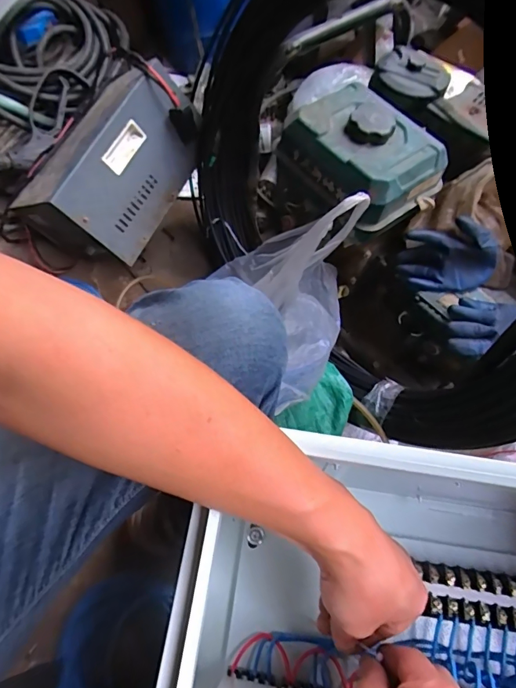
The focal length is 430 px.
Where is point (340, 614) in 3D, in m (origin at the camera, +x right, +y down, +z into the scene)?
(0.053, 0.173, 0.276)

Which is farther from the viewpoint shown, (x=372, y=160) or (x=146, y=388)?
(x=372, y=160)

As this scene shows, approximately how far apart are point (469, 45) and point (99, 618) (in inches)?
58.72

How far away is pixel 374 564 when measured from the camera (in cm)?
25.9

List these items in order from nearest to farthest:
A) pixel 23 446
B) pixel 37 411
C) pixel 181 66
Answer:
pixel 37 411 < pixel 23 446 < pixel 181 66

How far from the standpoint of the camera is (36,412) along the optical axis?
0.19 meters

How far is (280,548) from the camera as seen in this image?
0.42 metres

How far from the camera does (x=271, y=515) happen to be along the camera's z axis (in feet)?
0.79

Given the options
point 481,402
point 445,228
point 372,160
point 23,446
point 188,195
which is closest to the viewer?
point 23,446

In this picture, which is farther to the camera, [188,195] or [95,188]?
[188,195]

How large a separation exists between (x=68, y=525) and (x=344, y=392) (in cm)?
43.2

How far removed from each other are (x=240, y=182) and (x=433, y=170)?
32.0 centimetres

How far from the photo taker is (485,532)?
0.44 meters

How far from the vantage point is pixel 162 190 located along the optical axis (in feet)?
2.47

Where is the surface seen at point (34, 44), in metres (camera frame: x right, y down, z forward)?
(-0.439, -0.588, 0.845)

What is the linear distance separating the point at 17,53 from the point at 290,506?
101.9 centimetres

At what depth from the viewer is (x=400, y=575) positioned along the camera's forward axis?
0.28m

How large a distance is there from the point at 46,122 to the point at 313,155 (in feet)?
1.88

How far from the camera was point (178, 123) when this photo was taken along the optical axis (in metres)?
0.72

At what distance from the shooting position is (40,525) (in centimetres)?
33.1

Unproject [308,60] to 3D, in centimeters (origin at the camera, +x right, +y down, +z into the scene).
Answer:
(12.2, -68.5, 104.0)

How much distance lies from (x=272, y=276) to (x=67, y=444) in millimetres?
432

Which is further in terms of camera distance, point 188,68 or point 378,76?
point 188,68
